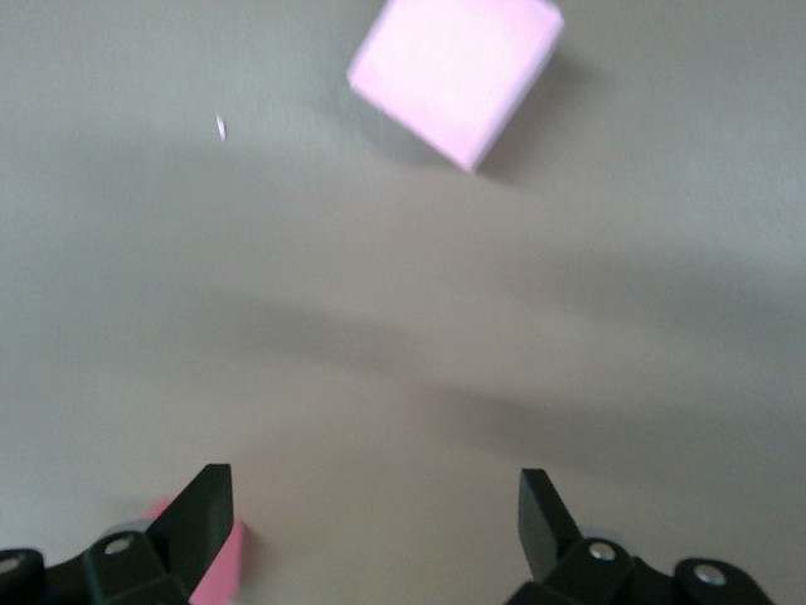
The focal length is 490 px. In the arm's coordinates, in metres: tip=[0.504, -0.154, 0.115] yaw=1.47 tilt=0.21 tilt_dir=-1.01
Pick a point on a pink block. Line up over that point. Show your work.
Pink block: pixel (455, 71)
Where the gripper would land: (424, 371)
Error right in the picture ≈ 0.022 m
Error up in the picture ≈ 0.144 m
Picture right, in the arm's axes = (cos(yaw), sin(yaw)) = (cos(1.47), sin(1.47)) = (0.101, 0.995)
Picture up, in the arm's axes = (-sin(yaw), cos(yaw)) = (-0.995, 0.101)
Move = error right × picture right + error up × picture up = 0.022 × (0.101, 0.995) + 0.144 × (-0.995, 0.101) = (-0.141, 0.036) m
New position = tip + move = (0.504, -0.154) + (-0.141, 0.036) = (0.363, -0.118) m
Length of the move = √((-0.141)² + 0.036²) = 0.146 m
Lined up before moving (within 0.02 m)? 0.146 ≥ 0.02, so no
